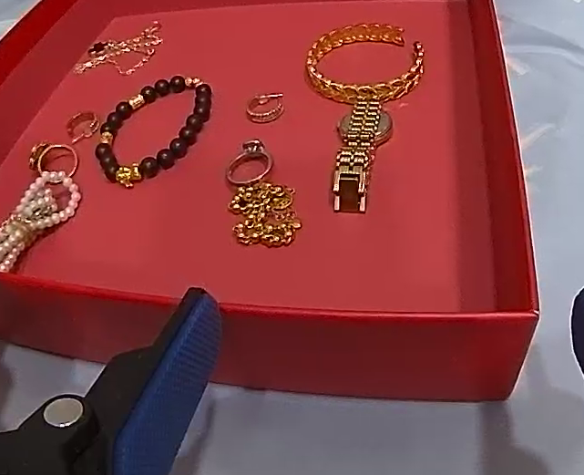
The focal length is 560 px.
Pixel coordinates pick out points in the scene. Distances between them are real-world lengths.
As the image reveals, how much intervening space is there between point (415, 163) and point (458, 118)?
3.2 centimetres

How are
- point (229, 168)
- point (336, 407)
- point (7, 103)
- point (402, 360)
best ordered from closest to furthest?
point (402, 360) < point (336, 407) < point (229, 168) < point (7, 103)

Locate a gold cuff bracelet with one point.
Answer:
[366,72]

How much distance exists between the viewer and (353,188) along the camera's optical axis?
0.670ft

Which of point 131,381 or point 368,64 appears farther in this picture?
point 368,64

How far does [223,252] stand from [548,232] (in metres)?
0.118

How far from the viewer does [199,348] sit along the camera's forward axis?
0.107m

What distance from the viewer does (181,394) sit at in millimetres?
99

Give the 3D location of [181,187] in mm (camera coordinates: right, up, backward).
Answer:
(-46, 20, -231)

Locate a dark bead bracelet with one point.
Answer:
[157,127]

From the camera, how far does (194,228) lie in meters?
0.216

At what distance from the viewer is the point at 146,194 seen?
23.1 cm

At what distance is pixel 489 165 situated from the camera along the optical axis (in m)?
0.199

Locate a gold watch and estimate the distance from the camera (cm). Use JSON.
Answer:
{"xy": [359, 149], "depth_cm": 21.0}

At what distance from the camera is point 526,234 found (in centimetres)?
12.7

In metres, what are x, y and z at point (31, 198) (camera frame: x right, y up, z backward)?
(-0.111, 0.013, -0.220)

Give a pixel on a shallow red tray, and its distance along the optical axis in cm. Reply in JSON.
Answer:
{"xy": [375, 350], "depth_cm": 13.4}

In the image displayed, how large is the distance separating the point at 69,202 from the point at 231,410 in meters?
0.120

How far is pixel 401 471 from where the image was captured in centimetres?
14.2

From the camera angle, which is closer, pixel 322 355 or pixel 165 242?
pixel 322 355

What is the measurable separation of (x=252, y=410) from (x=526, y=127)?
0.164 meters
